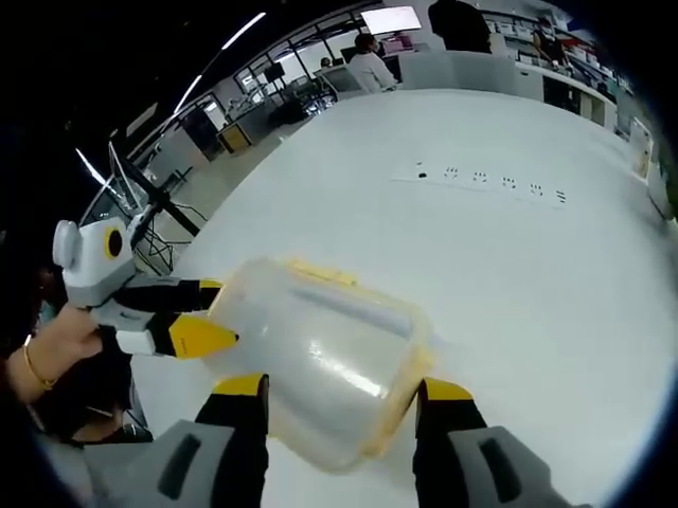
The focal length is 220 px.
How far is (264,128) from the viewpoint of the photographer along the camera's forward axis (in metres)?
3.75

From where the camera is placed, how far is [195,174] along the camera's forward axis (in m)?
4.59

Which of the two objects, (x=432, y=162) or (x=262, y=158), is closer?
(x=432, y=162)

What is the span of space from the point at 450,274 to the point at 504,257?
0.203 feet

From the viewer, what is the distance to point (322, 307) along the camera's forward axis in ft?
0.60

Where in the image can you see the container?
(318, 355)

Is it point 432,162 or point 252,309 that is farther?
point 432,162

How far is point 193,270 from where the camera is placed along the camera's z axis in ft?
1.29

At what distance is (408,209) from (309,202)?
16.2 cm

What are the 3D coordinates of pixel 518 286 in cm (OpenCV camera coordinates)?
(16.2, 1.4, 15.6)

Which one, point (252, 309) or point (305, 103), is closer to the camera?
point (252, 309)

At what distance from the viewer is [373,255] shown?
9.41 inches

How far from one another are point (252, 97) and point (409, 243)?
202.35 inches

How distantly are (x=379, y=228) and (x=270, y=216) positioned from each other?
20.7 cm

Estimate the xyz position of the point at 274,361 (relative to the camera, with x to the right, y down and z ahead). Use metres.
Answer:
(-0.055, 0.076, 0.170)

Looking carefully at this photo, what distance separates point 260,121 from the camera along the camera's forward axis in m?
3.62

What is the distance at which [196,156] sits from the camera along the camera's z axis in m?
4.36

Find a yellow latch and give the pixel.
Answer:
[318,273]

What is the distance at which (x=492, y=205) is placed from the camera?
8.34 inches
